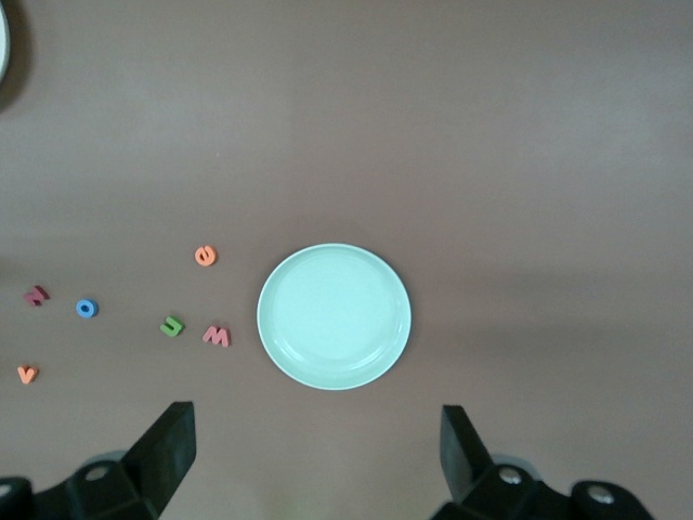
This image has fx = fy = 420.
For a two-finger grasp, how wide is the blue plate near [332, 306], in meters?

Something like 0.200 meters.

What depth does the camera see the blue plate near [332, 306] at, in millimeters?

Depth: 559 millimeters.

